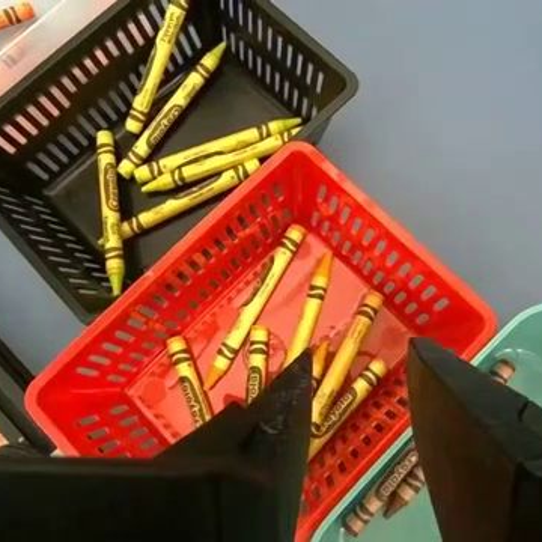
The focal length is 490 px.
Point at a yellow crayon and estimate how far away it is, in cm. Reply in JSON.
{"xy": [292, 238], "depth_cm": 24.1}
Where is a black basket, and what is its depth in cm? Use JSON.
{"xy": [18, 155], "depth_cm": 23.4}
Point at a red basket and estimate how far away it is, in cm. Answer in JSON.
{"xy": [106, 401], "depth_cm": 21.9}
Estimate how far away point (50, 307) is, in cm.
25.0
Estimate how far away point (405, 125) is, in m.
0.26
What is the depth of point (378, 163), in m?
0.26
